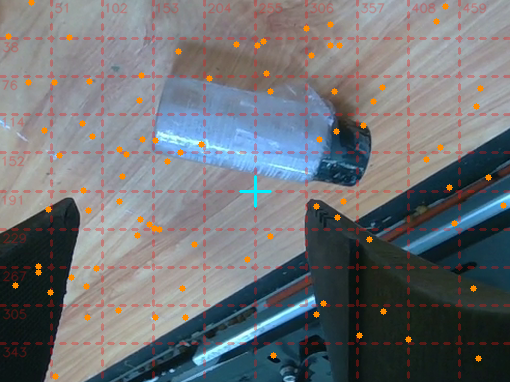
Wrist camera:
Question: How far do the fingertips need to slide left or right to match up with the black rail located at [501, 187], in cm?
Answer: right: 16.2

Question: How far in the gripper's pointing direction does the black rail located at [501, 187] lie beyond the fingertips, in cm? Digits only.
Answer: 5.8

